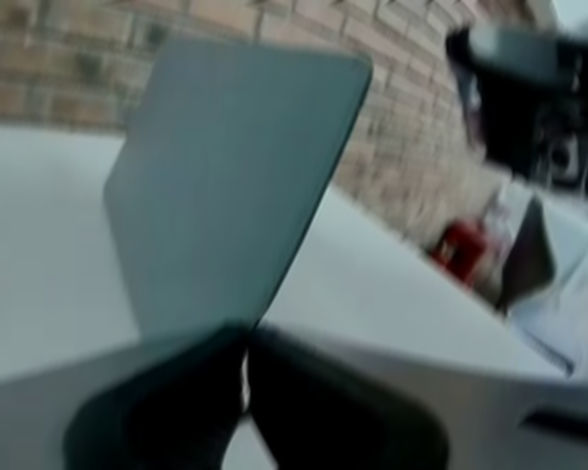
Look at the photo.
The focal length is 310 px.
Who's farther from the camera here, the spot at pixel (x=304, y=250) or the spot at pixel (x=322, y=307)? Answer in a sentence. It's the spot at pixel (x=304, y=250).
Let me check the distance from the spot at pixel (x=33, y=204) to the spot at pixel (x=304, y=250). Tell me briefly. Close to 10.1 inches.
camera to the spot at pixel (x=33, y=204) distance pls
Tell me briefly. Somewhere near 8.2 inches.
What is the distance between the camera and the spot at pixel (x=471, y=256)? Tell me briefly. Looks like 53.3 inches.
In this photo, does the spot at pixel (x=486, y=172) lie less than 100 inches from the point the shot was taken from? Yes
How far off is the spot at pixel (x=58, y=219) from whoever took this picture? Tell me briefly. Somewhere near 8.3 inches.
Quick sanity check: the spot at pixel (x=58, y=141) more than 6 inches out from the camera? Yes
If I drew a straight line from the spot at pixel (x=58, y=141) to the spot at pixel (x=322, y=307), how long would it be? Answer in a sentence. That's roughly 14.0 inches.
